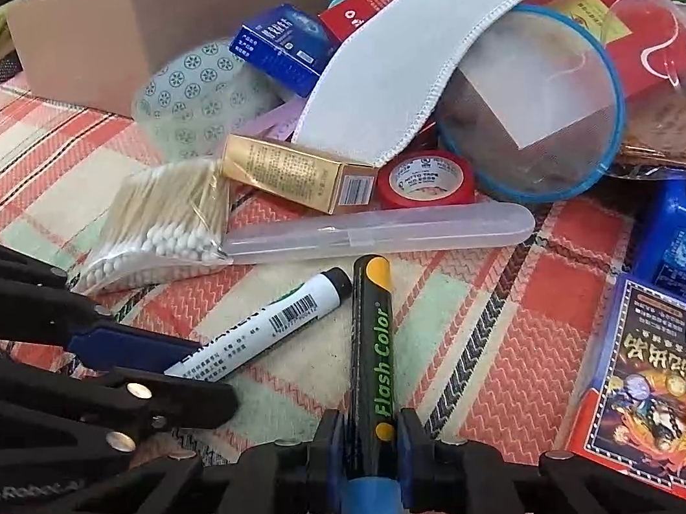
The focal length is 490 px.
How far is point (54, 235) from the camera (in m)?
0.254
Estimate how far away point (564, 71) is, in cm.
18.9
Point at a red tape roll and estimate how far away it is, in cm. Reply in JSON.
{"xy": [420, 179], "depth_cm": 22.9}
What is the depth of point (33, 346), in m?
0.195
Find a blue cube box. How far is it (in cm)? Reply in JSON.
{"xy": [284, 42], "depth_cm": 25.2}
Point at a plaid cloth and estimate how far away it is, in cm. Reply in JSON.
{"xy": [495, 328], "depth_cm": 19.0}
